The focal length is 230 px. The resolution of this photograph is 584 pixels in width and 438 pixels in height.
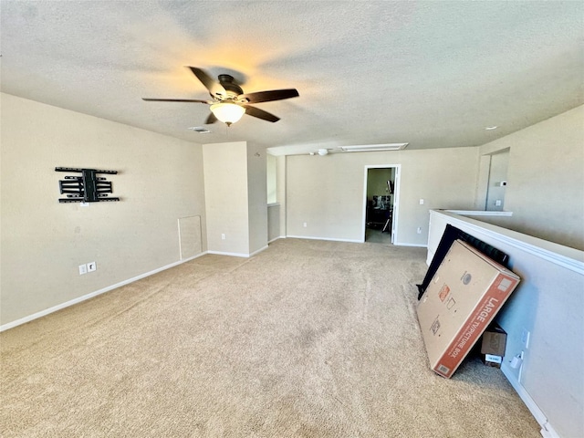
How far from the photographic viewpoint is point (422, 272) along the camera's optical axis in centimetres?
376

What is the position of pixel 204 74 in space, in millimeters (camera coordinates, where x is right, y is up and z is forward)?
(-587, 975, 1544)

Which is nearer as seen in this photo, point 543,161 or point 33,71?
point 33,71

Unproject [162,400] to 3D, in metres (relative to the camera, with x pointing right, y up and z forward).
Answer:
(-0.85, -1.19, 1.50)

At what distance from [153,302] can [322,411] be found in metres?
2.35

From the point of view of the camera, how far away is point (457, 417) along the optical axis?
1.39 m

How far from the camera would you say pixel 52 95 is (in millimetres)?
2242

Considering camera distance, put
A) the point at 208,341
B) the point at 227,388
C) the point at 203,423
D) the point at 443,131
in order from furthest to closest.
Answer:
the point at 443,131 > the point at 208,341 > the point at 227,388 > the point at 203,423

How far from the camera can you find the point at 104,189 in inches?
119

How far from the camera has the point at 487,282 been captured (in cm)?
166

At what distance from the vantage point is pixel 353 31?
4.42ft

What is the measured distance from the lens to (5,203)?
226 centimetres

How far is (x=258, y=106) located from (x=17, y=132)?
2428 mm

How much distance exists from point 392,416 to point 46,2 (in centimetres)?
295

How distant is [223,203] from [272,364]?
3454 millimetres

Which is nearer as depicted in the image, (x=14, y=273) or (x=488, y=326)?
(x=488, y=326)

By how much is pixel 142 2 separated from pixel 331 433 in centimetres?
251

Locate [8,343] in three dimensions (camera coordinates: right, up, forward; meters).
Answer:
(-2.55, -1.12, 2.06)

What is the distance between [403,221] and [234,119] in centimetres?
485

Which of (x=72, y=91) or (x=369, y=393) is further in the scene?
(x=72, y=91)

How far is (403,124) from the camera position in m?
3.24

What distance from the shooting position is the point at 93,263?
298 centimetres

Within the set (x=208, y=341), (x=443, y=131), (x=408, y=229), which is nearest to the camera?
(x=208, y=341)
